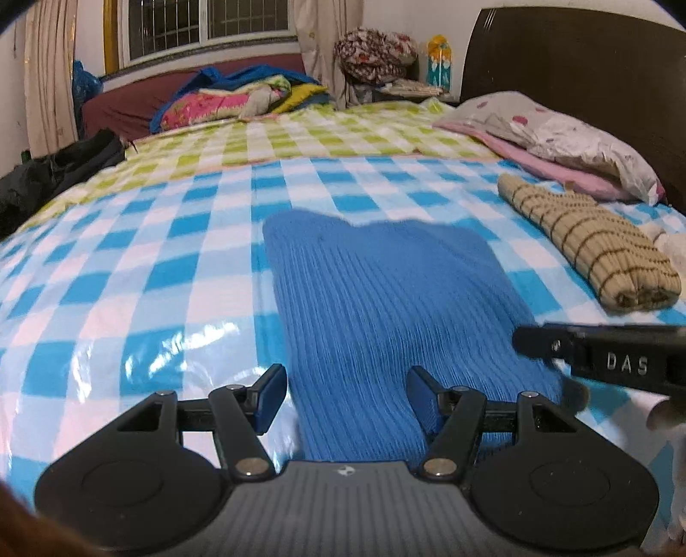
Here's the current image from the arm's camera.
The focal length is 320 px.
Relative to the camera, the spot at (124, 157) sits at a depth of 72.5 centimeters.
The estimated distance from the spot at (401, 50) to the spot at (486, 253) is 191.5 centimeters.
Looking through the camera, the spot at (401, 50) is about 147.1 centimeters away.
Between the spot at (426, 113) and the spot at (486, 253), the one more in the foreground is the spot at (486, 253).
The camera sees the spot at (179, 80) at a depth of 145.1 centimeters.
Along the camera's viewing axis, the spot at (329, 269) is 20.7 centimeters out.
